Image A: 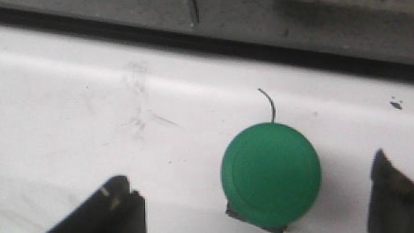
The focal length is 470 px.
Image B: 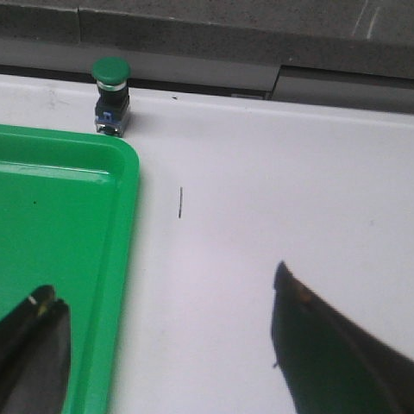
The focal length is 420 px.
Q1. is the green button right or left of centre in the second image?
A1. Left.

